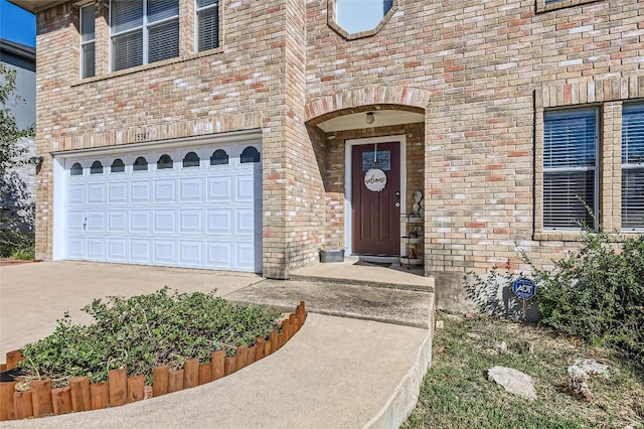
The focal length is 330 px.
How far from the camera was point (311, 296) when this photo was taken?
406cm

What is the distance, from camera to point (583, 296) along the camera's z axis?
368 cm

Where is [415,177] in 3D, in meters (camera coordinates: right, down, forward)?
(1.64, -0.65, 5.84)

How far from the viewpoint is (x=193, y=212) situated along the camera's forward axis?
6012 mm

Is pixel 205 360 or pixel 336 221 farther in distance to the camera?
pixel 336 221

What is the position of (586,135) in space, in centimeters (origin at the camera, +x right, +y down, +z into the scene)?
(335, -100, 421)

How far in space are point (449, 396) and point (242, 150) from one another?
15.1ft

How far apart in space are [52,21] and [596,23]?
31.7 feet

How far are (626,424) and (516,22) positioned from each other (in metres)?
4.52

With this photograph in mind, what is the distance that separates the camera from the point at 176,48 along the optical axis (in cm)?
602

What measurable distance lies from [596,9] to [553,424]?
186 inches

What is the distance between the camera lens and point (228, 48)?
5430mm

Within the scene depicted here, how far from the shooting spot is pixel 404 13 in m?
4.95

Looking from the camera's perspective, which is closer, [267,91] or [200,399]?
[200,399]

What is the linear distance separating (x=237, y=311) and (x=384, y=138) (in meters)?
4.25

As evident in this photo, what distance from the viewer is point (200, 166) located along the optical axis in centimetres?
598

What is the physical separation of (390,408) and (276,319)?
159cm

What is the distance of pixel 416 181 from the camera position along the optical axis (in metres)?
5.84

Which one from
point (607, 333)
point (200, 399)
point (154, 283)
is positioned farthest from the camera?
point (154, 283)

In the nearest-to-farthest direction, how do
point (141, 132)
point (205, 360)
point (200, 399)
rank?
1. point (200, 399)
2. point (205, 360)
3. point (141, 132)

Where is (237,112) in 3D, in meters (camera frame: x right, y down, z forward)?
(-1.35, -1.64, 5.35)

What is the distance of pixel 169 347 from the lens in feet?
7.95
